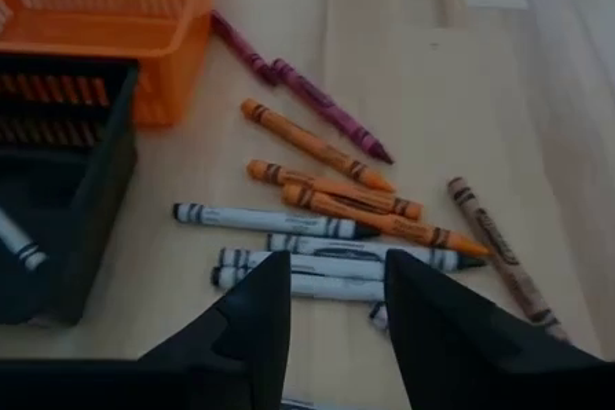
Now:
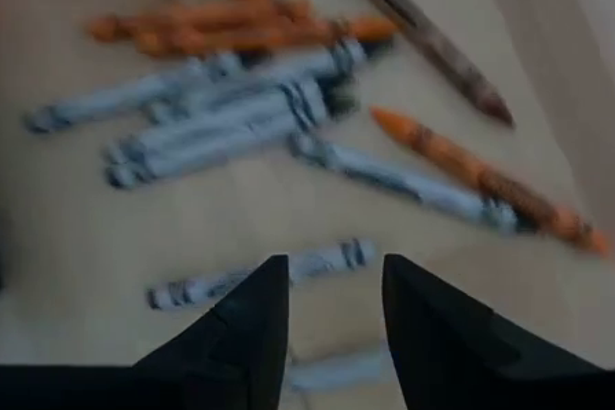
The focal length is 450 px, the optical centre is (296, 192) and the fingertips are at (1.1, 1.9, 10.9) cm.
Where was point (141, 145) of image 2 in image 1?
[251, 259]
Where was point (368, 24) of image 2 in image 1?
[464, 242]
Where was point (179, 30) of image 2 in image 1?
[317, 193]
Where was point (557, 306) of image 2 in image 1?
out of view
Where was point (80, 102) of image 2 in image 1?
[221, 211]
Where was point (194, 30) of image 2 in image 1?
[327, 197]
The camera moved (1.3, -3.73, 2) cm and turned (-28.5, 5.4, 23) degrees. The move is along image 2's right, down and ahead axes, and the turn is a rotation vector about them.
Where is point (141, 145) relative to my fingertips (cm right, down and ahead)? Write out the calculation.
Same point in image 1: (251, 259)
Lens distortion: small
Corrected for the turn = (251, 259) rotated by (28.5, -5.4, -23) degrees = (190, 56)
Shift in y = 56 − 145 = -89 px
Pixels from centre = 56 − 192 = -136 px
Depth = (focal length × move down − pixels from centre × move ahead) / shift = (450 × (-3.73) − (-136) × 2) / (-89) = (-1678.5 − (-272)) / (-89) = -1406.5 / (-89) = 15.8 cm
Right of the camera = (x − centre x) × depth / focal length = (141 − 296) × 15.8 / 450 = -5.4 cm
Down from the camera = (y − centre y) × depth / focal length = (145 − 192) × 15.8 / 450 = -1.7 cm
Offset = (right, down, depth) − fingertips = (-5.4, -1.7, 15.8) − (1.1, 1.9, 10.9) = (-6.5, -3.6, 4.9) cm
Between the fingers? no
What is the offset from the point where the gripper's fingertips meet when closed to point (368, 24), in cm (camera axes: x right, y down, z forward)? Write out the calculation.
Same point in image 1: (464, 242)
Lens distortion: small
Corrected for the turn = (464, 242) rotated by (28.5, -5.4, -23) degrees = (392, -53)
Shift in y = -53 − 24 = -77 px
Pixels from centre = -53 − 192 = -245 px
Depth = (focal length × move down − pixels from centre × move ahead) / shift = (450 × (-3.73) − (-245) × 2) / (-77) = (-1678.5 − (-490)) / (-77) = -1188.5 / (-77) = 15.4 cm
Right of the camera = (x − centre x) × depth / focal length = (368 − 296) × 15.4 / 450 = 2.5 cm
Down from the camera = (y − centre y) × depth / focal length = (24 − 192) × 15.4 / 450 = -5.7 cm
Offset = (right, down, depth) − fingertips = (2.5, -5.7, 15.4) − (1.1, 1.9, 10.9) = (1.4, -7.6, 4.5) cm
Between the fingers? no
